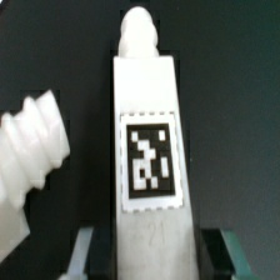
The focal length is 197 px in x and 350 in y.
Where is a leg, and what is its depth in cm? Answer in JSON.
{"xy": [150, 88], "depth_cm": 8.6}
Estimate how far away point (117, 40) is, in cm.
13.9
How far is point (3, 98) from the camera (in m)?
0.111
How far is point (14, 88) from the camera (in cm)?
11.4
